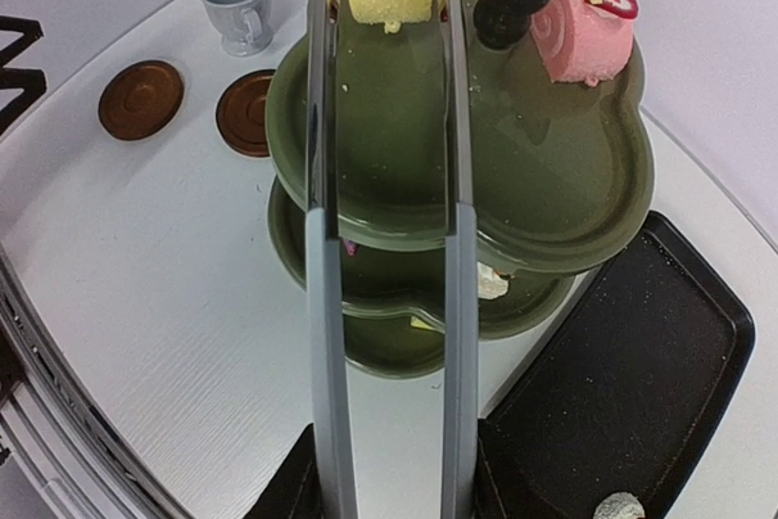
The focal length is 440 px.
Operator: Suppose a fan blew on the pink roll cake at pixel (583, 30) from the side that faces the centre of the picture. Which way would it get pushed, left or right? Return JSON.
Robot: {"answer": "right"}
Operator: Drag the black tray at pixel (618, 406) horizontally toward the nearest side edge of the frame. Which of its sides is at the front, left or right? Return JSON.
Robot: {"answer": "right"}
